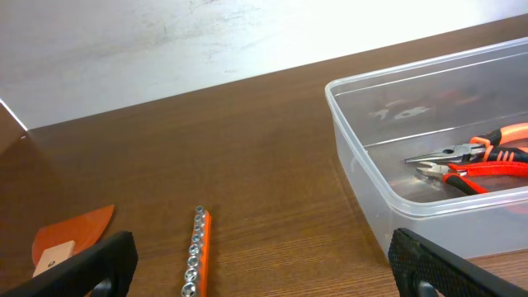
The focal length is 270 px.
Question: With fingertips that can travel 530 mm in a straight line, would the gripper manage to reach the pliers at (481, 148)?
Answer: Yes.

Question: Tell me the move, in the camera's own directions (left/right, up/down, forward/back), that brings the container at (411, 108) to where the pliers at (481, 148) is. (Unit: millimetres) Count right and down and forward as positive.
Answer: (+63, +48, -27)

